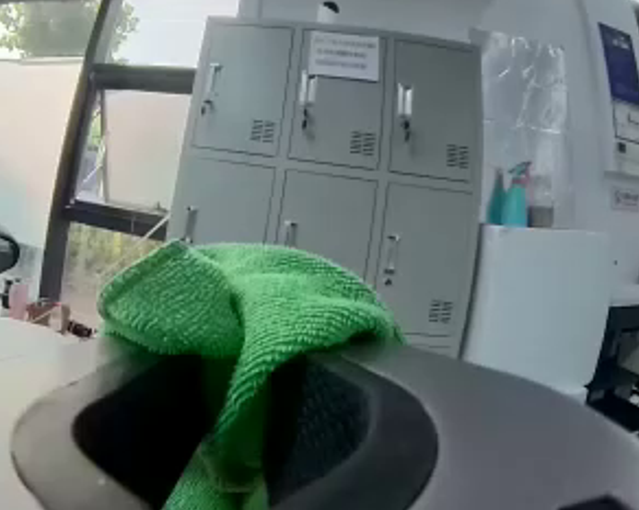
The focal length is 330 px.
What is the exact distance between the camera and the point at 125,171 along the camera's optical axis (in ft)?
5.274

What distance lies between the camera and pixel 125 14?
1.426 metres

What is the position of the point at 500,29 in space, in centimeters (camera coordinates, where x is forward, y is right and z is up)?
(137.1, 97.5, 103.7)

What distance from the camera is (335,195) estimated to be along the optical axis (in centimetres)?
96.2

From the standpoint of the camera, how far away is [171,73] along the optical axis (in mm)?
1455

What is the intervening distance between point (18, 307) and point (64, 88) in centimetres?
135.7

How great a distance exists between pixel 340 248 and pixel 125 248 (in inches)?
50.86

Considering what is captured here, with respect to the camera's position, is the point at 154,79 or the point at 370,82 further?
the point at 154,79

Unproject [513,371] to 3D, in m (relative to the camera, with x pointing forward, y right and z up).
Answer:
(1.027, 0.599, -0.376)

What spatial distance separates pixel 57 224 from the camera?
1.536m

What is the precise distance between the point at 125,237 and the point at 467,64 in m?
1.784

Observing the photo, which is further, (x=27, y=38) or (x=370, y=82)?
(x=27, y=38)

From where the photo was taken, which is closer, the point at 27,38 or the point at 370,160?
the point at 370,160

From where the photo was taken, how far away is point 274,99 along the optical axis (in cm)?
91.0

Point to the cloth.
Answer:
(237,357)

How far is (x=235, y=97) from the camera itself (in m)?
0.898

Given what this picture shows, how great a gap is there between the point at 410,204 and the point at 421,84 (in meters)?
0.374

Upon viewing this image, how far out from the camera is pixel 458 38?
1.358 m
